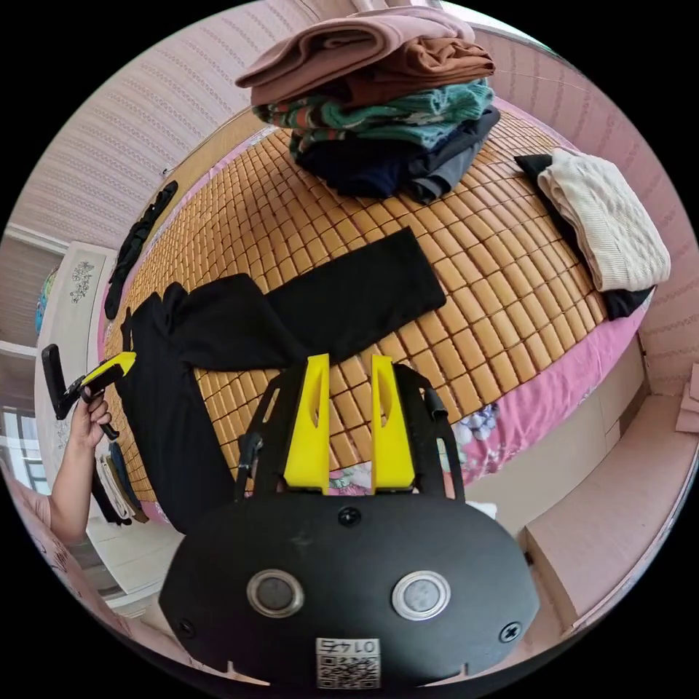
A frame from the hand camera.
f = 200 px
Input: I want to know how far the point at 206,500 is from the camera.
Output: Roughly 295 millimeters
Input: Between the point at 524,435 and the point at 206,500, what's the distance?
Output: Roughly 553 millimeters
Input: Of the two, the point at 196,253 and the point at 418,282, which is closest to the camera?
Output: The point at 418,282
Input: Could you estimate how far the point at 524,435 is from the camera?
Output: Roughly 177 millimeters
